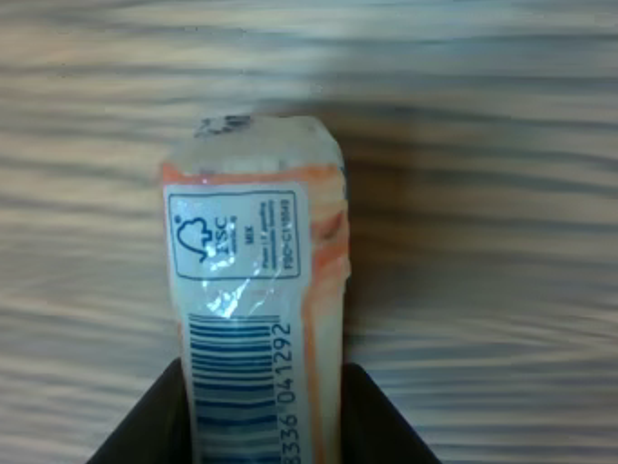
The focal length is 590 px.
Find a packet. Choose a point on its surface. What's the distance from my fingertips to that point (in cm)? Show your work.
Where the fingertips would meet: at (272, 391), depth: about 9.5 cm
Packet: at (252, 178), depth: about 7.7 cm
Ahead = object depth - fingertip depth = 7.7 - 9.5 = -1.8 cm
Right of the fingertips: about -0.3 cm
Down from the fingertips: about -3.4 cm
Distance = sqrt(ahead^2 + right^2 + down^2) = sqrt((-1.8)^2 + (-0.3)^2 + (-3.4)^2) = 3.9 cm
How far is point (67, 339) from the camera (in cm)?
14.6
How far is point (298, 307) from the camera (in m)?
0.08
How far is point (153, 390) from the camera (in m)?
0.08
